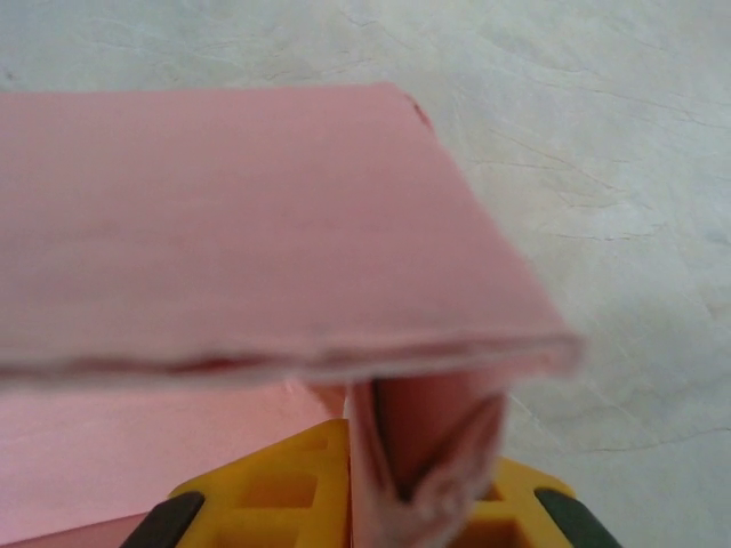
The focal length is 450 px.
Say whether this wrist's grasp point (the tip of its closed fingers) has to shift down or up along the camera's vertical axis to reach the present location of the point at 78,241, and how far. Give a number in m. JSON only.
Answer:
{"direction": "up", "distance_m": 0.045}

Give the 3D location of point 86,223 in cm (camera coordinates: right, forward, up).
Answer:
(-7.9, 12.9, 1.5)

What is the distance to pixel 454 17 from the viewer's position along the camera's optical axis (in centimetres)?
18.8

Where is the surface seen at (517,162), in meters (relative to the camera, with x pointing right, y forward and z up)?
(0.061, 0.173, 0.044)

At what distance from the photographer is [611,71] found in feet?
0.662

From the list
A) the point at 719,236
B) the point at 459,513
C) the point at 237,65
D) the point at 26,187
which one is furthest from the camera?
the point at 719,236

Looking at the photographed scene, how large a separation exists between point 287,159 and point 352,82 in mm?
42

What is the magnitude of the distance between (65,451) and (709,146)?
0.886ft

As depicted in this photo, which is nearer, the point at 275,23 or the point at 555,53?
the point at 275,23

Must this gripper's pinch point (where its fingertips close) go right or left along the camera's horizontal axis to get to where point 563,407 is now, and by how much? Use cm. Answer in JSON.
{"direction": "right", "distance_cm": 6.6}

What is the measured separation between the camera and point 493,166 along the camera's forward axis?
0.557 ft

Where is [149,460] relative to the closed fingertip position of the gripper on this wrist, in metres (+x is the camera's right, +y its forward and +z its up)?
(-0.056, 0.021, -0.012)

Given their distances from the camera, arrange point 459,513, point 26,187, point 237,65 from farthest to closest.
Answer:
point 237,65
point 26,187
point 459,513

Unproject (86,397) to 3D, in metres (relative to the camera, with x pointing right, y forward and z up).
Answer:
(-0.071, 0.115, -0.032)

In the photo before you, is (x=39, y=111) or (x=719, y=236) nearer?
(x=39, y=111)

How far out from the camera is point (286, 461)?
7.2cm

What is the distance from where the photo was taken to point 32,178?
12.7 cm

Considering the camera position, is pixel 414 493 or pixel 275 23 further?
pixel 275 23

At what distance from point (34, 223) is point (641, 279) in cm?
20.5

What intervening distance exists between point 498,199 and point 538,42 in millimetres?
84

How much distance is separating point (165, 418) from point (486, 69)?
173 millimetres

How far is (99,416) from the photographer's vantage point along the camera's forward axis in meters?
0.115

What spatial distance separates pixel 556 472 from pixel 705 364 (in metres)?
0.077

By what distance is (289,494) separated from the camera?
72 millimetres

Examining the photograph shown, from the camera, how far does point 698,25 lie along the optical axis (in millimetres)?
227

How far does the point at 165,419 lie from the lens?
0.118m

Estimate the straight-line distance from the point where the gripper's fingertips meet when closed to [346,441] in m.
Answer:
0.015
